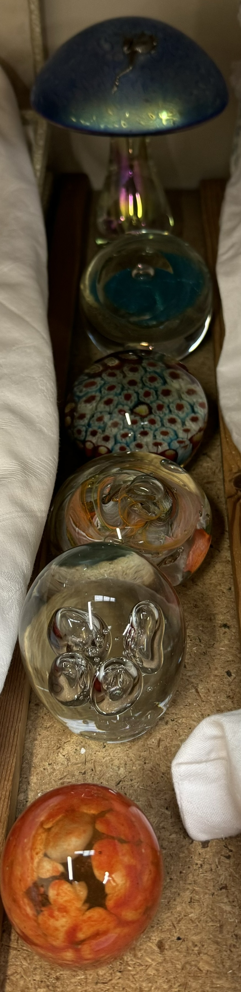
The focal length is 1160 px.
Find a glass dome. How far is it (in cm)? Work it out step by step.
Pixel: (102, 641)
Endpoints: (88, 546), (118, 740)
Size in pixels = √((118 - 88)² + (740 - 546)²) = 196 px
Real size ≈ 8.0 cm
Depth = focal length × real size / size in pixels = 1160 × 8.0 / 196 = 47.3 cm
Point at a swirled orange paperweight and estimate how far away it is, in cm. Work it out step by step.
Pixel: (136, 511)
Endpoints: (56, 495), (209, 529)
Size in pixels = √((209 - 56)² + (529 - 495)²) = 157 px
Real size ≈ 7.2 cm
Depth = focal length × real size / size in pixels = 1160 × 7.2 / 157 = 53.2 cm
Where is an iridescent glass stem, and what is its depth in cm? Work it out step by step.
Pixel: (131, 191)
Endpoints: (130, 138), (132, 229)
Size in pixels = √((132 - 130)² + (229 - 138)²) = 91 px
Real size ≈ 6.0 cm
Depth = focal length × real size / size in pixels = 1160 × 6.0 / 91 = 76.5 cm
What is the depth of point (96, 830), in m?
0.414
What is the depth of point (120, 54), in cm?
62.5
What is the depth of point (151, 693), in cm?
47.1
